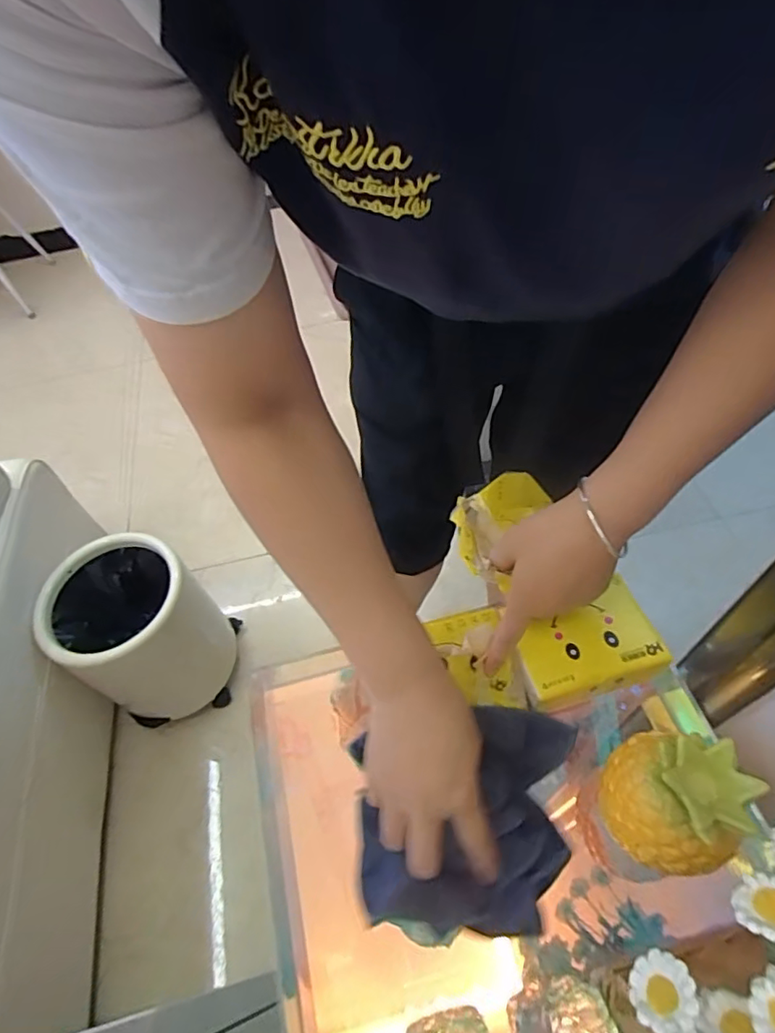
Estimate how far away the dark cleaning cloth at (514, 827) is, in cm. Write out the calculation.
Edges: (483, 706), (483, 936)
True span ≈ 17.8 cm
Span in pixels = 936 - 706 = 230 px
Focal length ≈ 560 px
Distance = focal length · true span / span in pixels = 560 · 17.8 / 230 = 43.3 cm
